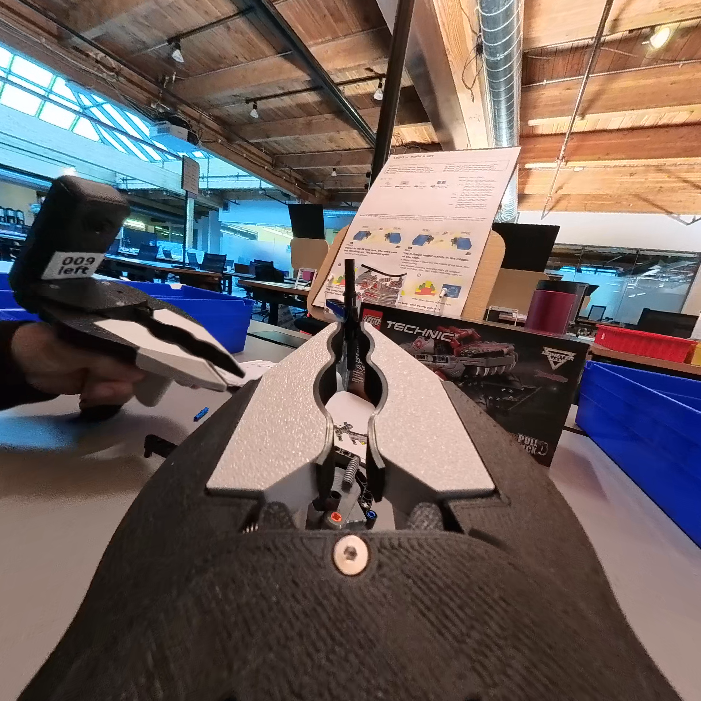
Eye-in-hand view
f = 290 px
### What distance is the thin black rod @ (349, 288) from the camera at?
14.0 cm

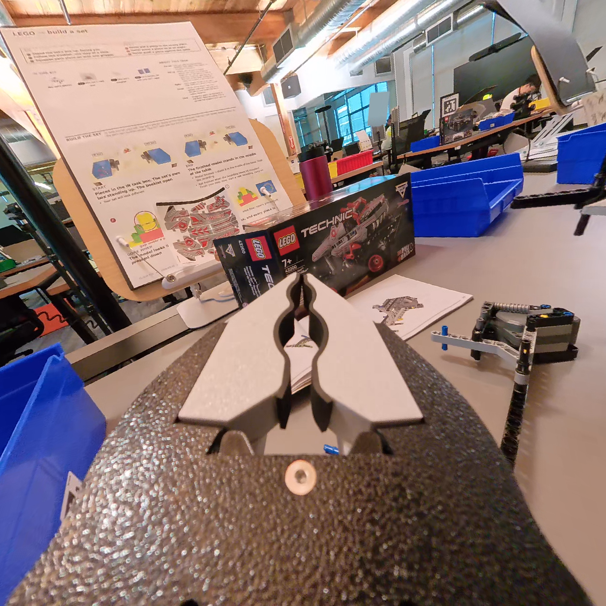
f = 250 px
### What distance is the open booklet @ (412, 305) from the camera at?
32.8 cm

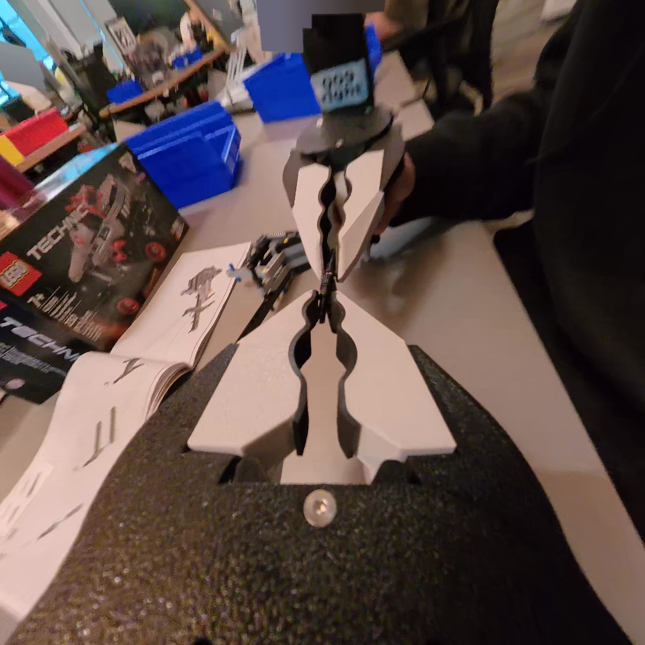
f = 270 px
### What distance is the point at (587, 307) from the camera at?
17.5 cm

